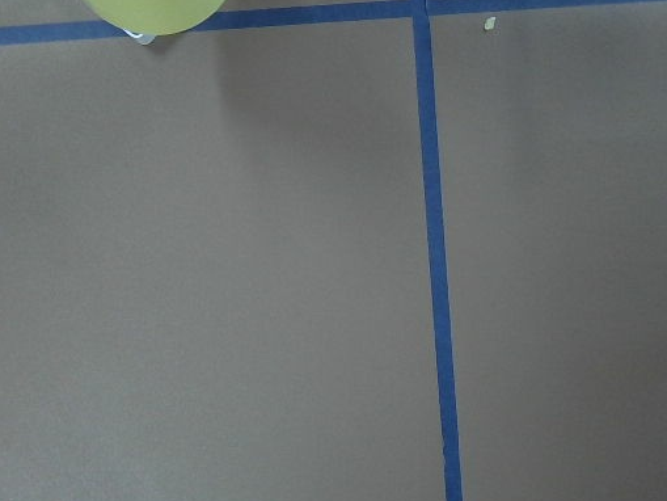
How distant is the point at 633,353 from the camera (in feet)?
1.181

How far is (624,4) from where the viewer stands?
1.135 feet

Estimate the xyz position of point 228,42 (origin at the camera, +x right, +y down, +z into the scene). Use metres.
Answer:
(-0.059, -0.117, 0.346)

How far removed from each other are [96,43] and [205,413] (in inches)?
8.65

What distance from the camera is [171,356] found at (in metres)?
0.359

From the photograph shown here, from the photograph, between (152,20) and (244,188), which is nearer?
(152,20)

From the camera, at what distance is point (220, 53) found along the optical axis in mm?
347

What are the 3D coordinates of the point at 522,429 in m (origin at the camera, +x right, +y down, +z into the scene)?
(0.113, 0.108, 0.363)

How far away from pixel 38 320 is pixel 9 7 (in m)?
0.177

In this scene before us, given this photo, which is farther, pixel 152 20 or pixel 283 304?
pixel 283 304

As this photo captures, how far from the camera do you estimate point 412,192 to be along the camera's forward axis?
35.3 cm

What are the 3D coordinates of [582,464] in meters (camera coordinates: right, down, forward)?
(0.151, 0.130, 0.365)

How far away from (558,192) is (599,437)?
0.150 metres

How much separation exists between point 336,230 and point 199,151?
0.294ft

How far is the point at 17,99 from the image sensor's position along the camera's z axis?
34.8 cm

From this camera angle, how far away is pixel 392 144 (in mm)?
351

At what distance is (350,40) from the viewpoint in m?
0.347

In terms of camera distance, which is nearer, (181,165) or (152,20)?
(152,20)

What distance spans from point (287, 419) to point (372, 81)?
20.3cm

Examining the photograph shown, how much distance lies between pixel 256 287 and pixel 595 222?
7.99 inches

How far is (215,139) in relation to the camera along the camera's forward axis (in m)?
0.350
